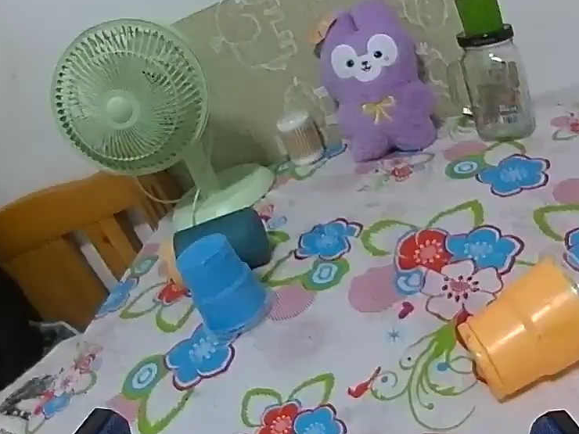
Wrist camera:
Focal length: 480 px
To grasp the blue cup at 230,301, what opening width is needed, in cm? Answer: 5.9 centimetres
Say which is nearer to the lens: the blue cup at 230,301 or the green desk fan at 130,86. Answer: the blue cup
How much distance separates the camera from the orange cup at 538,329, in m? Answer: 0.251 metres
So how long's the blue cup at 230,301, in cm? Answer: 9.2 centimetres
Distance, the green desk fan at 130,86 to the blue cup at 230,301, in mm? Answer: 318 millimetres
